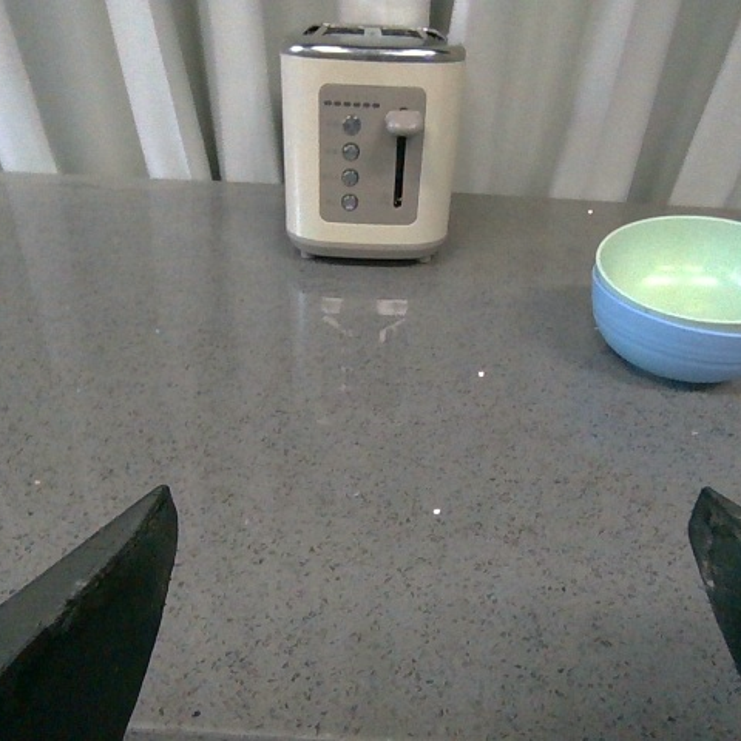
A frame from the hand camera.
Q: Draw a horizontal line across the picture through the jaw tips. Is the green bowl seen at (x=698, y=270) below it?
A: no
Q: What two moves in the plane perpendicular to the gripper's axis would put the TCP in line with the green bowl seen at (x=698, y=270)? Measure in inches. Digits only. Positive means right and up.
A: [9.4, -3.6]
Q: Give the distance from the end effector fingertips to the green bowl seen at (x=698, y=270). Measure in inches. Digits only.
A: 17.5
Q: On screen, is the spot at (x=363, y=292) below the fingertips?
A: no
